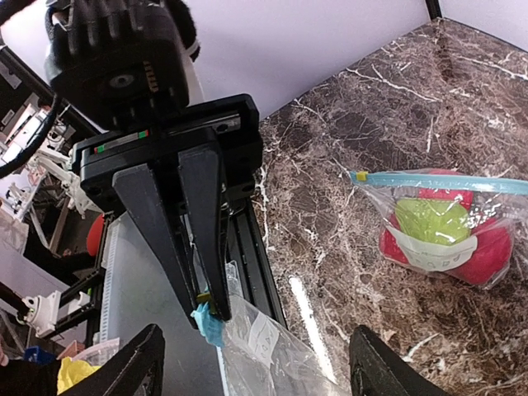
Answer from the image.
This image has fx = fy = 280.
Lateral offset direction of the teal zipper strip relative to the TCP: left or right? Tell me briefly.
Right for the teal zipper strip.
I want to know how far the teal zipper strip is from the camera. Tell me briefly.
Roughly 11.0 inches from the viewpoint.
